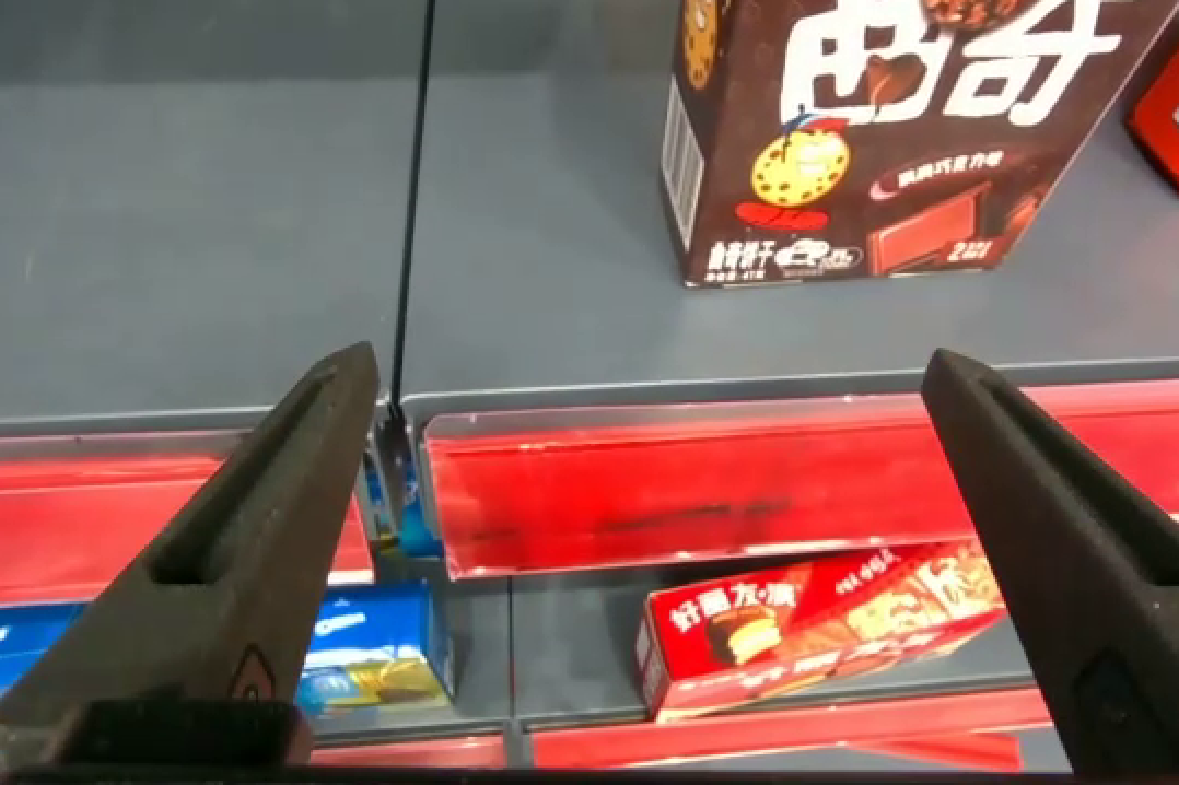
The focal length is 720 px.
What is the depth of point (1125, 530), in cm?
8.4
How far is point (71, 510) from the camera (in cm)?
16.5
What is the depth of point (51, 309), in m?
0.180
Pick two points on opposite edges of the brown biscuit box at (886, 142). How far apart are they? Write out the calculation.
True size ~ 9.5 cm
Endpoints: (663, 142), (1081, 142)
Apparent size = 1081 - 663 = 418 px
